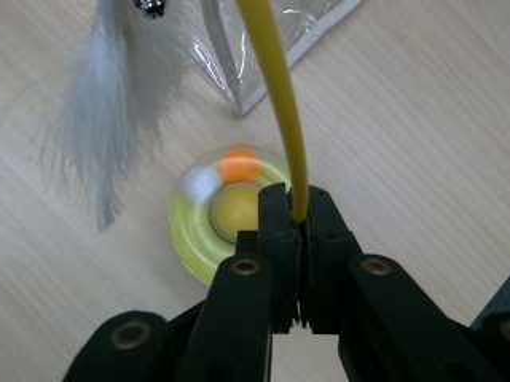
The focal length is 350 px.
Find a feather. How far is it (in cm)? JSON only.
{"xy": [101, 142], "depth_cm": 26.3}
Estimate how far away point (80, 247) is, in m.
0.254
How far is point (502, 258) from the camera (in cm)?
29.9
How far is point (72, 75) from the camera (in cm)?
26.5
